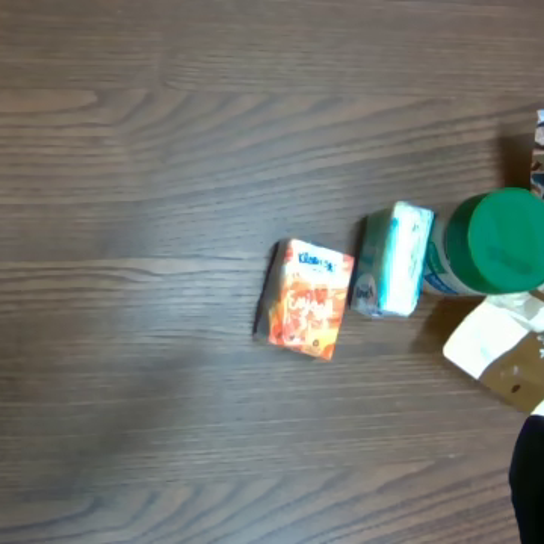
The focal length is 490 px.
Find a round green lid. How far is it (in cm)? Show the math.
Location: (502, 228)
Endpoints: (503, 189), (503, 292)
Span in pixels = 292 - 189 = 103 px
Real span: about 6.4 cm
Depth = focal length * real span / span in pixels = 490 * 6.4 / 103 = 30.4 cm
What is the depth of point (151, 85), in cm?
35.9
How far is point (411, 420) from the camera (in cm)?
37.1
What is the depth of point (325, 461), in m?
0.359
